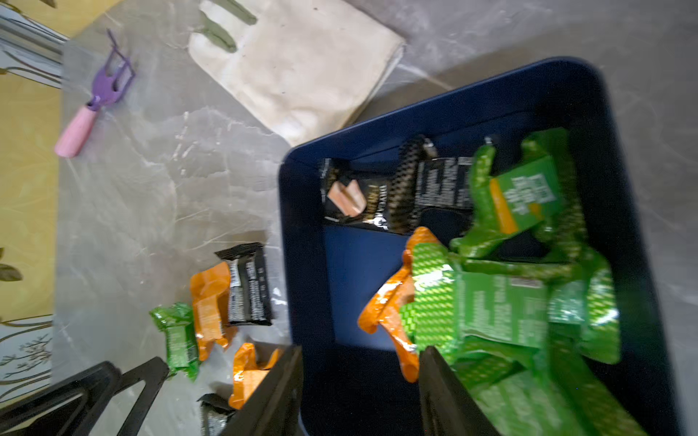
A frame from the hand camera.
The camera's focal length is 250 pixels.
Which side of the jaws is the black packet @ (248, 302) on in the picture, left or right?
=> Left.
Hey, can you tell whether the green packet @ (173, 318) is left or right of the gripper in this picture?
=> Left.
